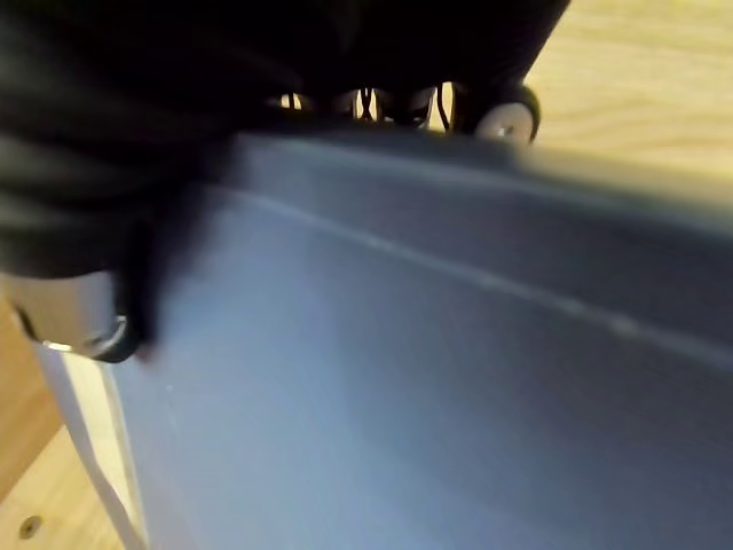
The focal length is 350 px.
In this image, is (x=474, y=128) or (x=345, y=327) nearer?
(x=345, y=327)

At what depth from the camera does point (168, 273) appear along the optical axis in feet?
0.254

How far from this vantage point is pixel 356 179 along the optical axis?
55 mm

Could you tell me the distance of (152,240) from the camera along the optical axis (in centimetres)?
7.6

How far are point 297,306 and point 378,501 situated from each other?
42 millimetres

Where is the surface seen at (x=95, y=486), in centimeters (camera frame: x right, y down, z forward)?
(-12.1, 9.2, 16.1)

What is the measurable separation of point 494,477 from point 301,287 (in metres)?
0.045

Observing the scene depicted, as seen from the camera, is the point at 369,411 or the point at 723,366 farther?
the point at 369,411

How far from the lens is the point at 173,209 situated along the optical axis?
0.073 metres

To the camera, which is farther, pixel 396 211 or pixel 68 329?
pixel 68 329

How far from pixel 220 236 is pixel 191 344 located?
2.9cm

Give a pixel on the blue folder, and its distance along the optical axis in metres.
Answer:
(435, 389), 0.057 metres

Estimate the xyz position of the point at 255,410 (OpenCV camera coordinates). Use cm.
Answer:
(-2.2, 2.7, 7.8)

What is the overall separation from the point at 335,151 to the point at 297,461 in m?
0.063

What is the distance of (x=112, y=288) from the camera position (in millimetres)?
74

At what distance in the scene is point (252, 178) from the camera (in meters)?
0.063

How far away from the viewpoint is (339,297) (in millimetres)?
60

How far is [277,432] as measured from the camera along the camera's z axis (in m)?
0.076
